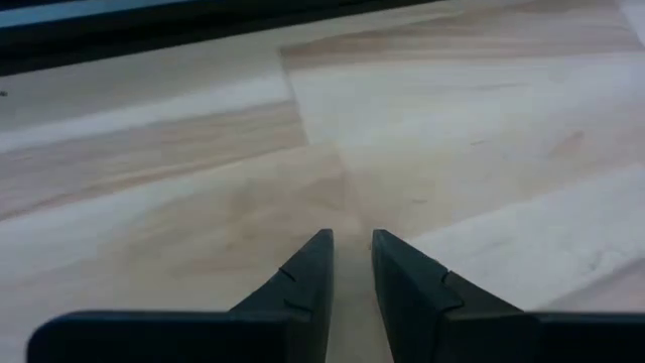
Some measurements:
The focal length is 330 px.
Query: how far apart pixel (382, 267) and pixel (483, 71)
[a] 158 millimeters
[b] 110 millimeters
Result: [b]
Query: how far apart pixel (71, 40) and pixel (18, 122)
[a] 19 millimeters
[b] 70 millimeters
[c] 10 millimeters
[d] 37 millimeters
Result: [d]
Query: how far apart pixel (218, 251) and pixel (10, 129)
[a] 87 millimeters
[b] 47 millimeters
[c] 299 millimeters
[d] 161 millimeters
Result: [a]
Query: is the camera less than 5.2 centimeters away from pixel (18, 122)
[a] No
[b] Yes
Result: [a]
